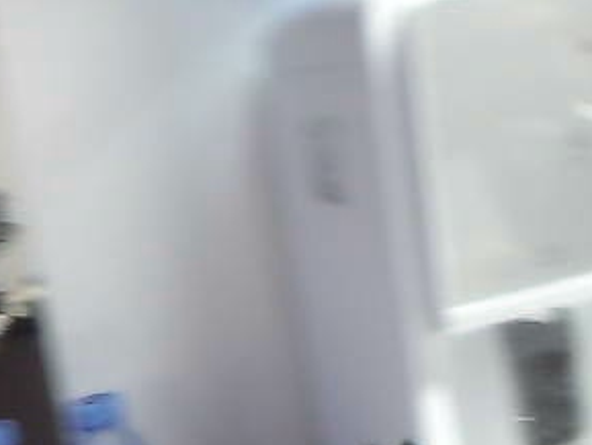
Please tell me the depth of the spot at pixel (554, 35) as seen from the camera. Tell me briefly.
The camera is 0.438 m from the spot at pixel (554, 35).
Need to know the nearer one: the spot at pixel (384, 392) or the spot at pixel (457, 152). Tell me briefly.
The closer one is the spot at pixel (457, 152).
If you stretched a string from the spot at pixel (97, 181) straight to the spot at pixel (384, 392), how long would it be? Tell me briefly.
About 0.283 m.
the depth at the spot at pixel (97, 181)? Tell me briefly.
Maybe 0.679 m.
Let me know the depth of the spot at pixel (283, 318). Tell me briefly.
That's 0.724 m.
Give me the depth of the spot at pixel (175, 331). Tell me briefly.
The spot at pixel (175, 331) sits about 0.709 m away.
